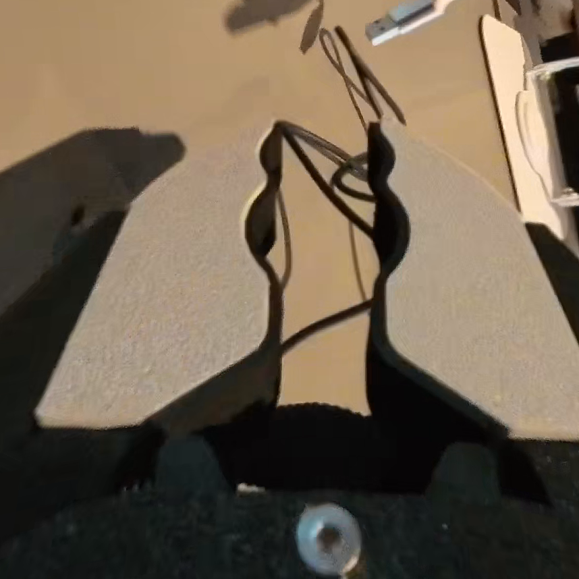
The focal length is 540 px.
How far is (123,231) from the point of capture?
0.303 ft

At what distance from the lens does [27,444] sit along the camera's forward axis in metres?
0.068

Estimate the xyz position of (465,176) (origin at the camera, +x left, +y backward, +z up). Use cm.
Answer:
(-3.5, -10.3, 2.3)

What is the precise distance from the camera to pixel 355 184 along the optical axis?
261 mm

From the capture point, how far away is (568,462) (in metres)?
0.065

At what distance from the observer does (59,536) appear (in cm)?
5.8

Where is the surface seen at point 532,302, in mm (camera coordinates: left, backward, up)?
(-36, -81, -1)

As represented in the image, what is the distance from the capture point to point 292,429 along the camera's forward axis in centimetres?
21.5

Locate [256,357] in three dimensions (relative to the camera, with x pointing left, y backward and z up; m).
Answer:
(0.004, -0.075, -0.008)

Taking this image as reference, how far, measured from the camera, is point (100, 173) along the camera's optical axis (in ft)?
0.514

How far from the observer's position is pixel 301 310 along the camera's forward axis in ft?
0.734

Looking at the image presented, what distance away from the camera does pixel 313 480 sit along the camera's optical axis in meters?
0.216
